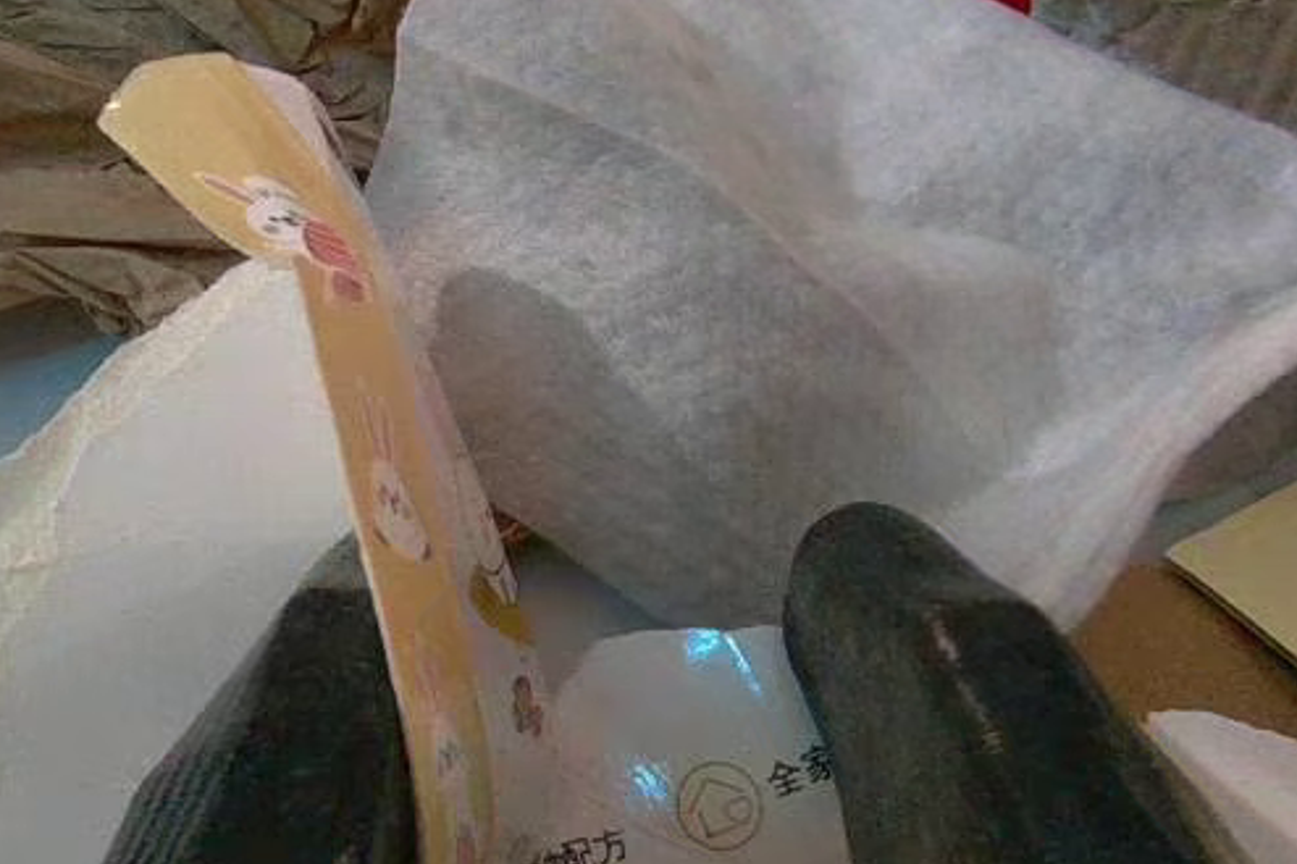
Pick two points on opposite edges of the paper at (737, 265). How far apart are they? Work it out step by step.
Physical span ≈ 9.3 cm
Edges: (395, 108), (1175, 467)
Apparent span = √((1175 − 395)² + (467 − 108)²) = 859 px
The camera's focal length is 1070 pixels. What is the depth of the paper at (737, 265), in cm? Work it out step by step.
Depth = focal length × physical span / apparent span = 1070 × 9.3 / 859 = 11.6 cm
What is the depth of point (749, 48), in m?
0.14
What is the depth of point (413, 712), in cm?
6.5
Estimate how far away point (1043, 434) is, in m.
0.11
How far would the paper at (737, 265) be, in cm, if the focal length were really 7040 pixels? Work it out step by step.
Depth = focal length × physical span / apparent span = 7040 × 9.3 / 859 = 76.2 cm
